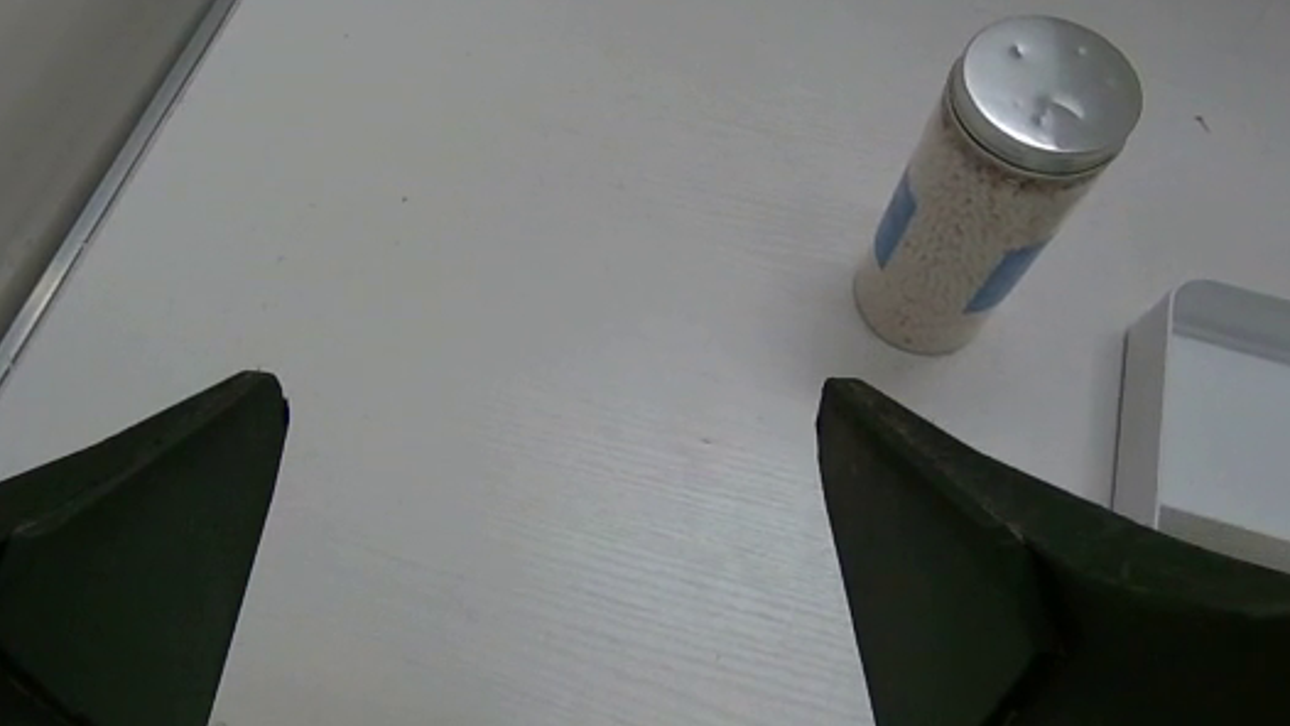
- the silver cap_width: 2 inches
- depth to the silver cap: 12 inches
